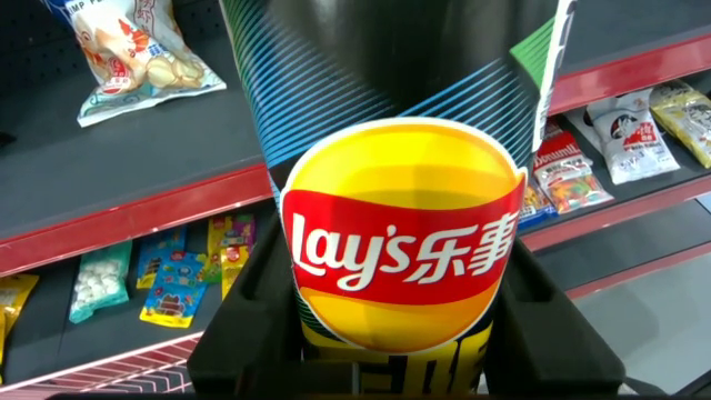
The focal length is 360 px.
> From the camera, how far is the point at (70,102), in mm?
505 mm
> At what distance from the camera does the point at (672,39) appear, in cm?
39 cm
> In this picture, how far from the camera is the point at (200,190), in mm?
380 mm
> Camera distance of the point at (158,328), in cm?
72 cm
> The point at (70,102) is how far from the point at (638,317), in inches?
57 in
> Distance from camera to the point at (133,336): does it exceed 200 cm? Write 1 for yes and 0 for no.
0
